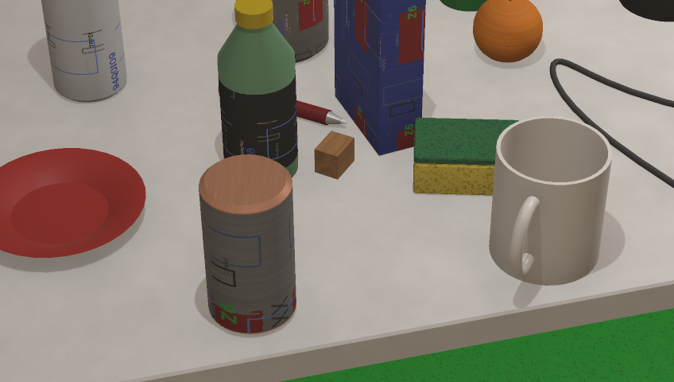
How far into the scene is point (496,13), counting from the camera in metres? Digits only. 1.34
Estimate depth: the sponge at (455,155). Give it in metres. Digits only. 1.20
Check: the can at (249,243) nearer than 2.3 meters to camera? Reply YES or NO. YES
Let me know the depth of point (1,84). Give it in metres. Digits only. 1.36
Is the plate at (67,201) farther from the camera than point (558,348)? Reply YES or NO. NO
